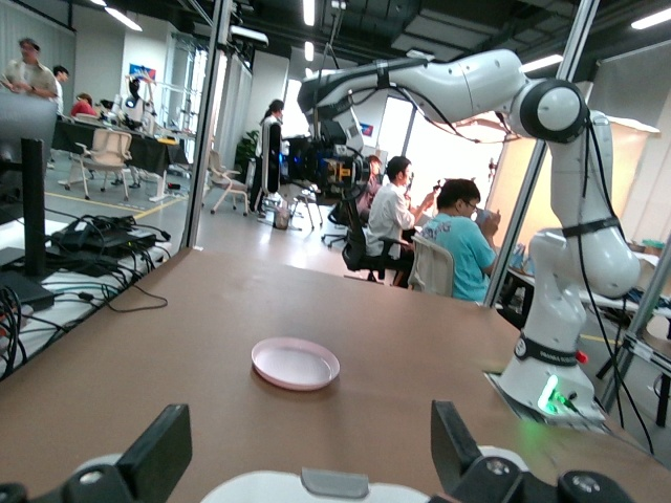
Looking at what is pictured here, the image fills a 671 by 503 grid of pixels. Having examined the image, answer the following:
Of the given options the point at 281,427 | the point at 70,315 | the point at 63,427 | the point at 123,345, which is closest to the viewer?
the point at 63,427

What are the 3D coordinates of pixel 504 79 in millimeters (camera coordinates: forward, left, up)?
(703, -289, 309)

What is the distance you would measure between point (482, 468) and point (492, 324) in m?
1.407

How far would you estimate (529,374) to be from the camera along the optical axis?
906 mm

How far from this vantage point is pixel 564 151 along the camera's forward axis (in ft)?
2.469

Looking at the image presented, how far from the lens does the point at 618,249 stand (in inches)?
29.93

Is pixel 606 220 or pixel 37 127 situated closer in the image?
pixel 606 220

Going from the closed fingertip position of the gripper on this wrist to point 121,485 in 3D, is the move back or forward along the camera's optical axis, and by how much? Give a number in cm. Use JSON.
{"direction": "back", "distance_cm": 6.4}

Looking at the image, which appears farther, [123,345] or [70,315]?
[70,315]

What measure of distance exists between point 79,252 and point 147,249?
21.2 cm

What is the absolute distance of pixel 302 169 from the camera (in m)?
0.654

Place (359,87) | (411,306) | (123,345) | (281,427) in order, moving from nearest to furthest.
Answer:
(281,427) → (359,87) → (123,345) → (411,306)

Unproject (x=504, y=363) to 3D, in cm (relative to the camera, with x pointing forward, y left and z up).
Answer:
(110.9, -45.5, -29.4)

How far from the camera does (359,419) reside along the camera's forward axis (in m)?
0.725

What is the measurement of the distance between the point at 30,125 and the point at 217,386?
0.904 m

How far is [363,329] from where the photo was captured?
111.7 cm

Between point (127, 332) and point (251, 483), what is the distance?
598mm

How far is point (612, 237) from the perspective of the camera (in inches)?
29.98

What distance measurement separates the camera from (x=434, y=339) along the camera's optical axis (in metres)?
1.163

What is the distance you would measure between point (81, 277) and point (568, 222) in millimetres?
1127

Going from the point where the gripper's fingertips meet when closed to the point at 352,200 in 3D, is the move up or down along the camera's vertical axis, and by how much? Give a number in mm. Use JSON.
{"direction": "up", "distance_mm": 153}

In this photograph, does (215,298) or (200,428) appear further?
(215,298)

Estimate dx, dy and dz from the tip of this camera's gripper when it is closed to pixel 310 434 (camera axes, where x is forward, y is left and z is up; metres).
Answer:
(0.492, 0.035, -0.227)

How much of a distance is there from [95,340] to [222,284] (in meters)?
0.449

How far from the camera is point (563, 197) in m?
0.781

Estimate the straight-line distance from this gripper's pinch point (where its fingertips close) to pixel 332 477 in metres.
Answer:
0.260

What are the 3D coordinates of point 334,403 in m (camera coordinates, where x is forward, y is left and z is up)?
(0.754, 0.007, -0.275)
